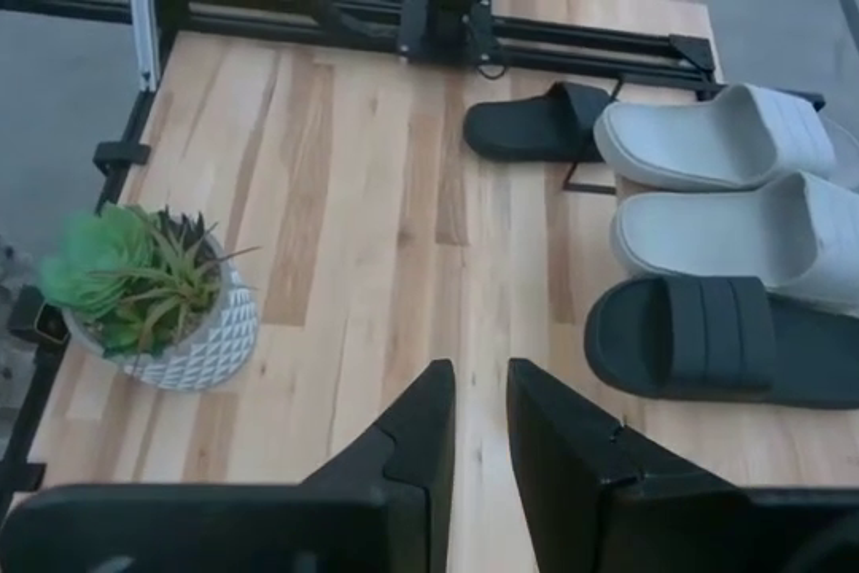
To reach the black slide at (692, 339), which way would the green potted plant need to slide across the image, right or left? Right
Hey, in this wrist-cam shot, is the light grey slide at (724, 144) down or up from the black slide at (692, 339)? Up
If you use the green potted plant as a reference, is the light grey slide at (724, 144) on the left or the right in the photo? Right
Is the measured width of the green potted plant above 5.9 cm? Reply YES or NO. YES
